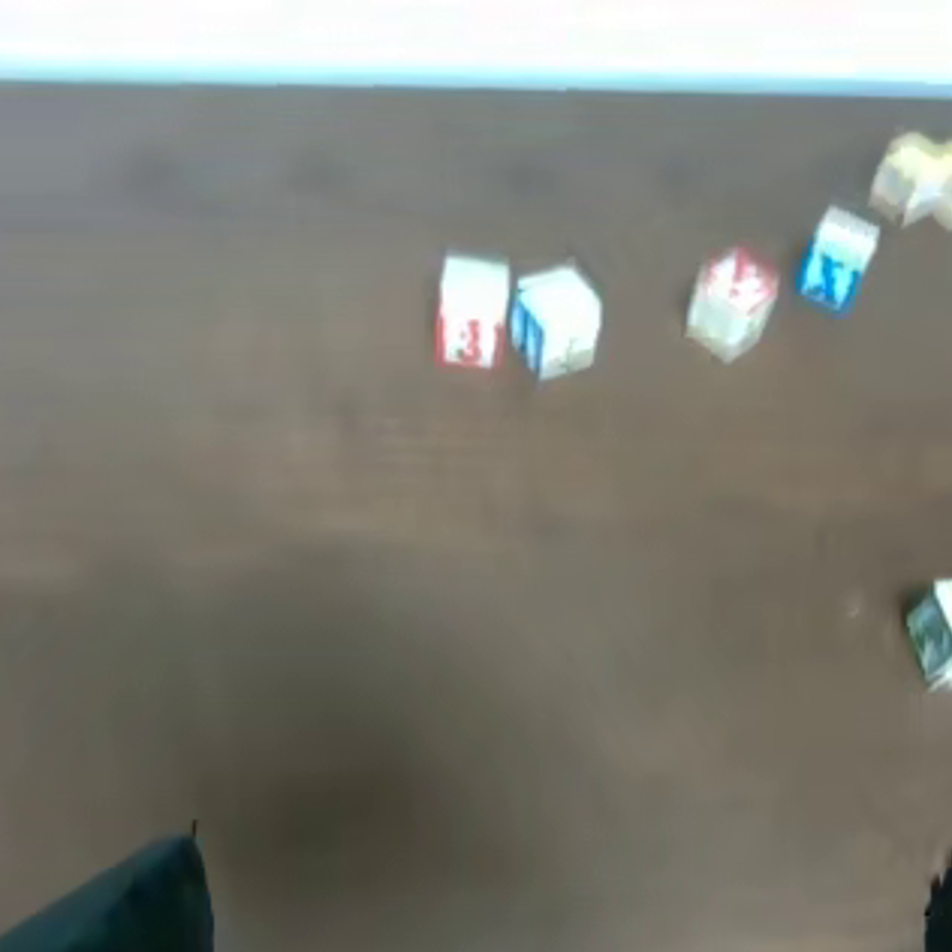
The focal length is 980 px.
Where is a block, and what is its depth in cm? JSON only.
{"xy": [736, 287], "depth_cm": 46.5}
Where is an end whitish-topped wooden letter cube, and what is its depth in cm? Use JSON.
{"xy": [555, 302], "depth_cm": 43.9}
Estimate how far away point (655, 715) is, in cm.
36.0
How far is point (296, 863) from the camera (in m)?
0.310
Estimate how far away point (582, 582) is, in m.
0.390
